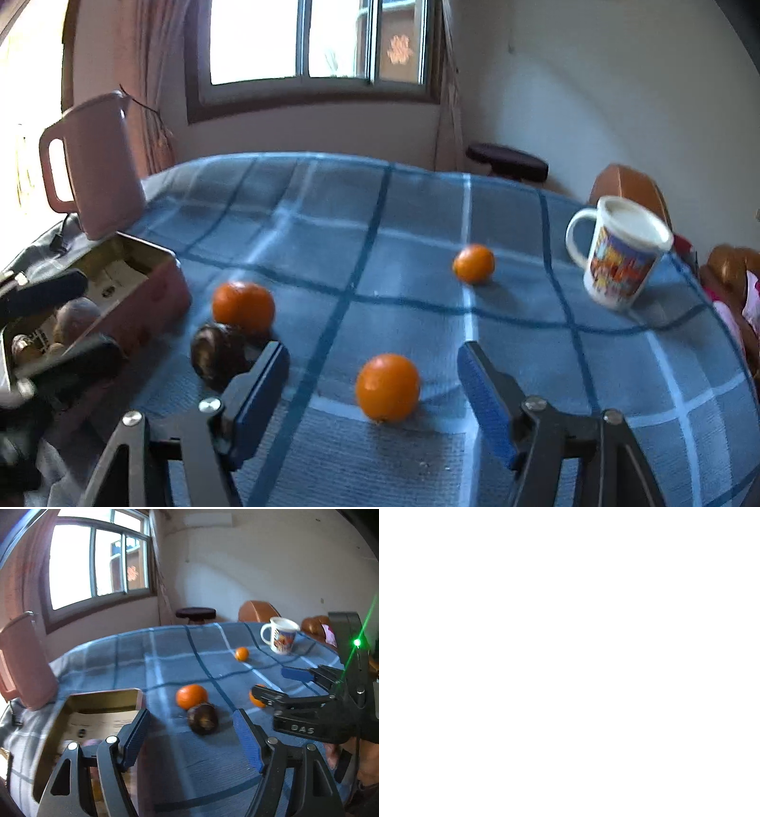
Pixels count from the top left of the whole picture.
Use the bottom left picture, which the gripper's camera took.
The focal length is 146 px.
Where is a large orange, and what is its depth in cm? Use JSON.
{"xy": [191, 695], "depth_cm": 20.4}
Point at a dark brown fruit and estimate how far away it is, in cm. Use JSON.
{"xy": [203, 718], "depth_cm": 17.8}
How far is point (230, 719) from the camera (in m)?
0.205
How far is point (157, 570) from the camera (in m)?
1.871
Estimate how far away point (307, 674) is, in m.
0.159
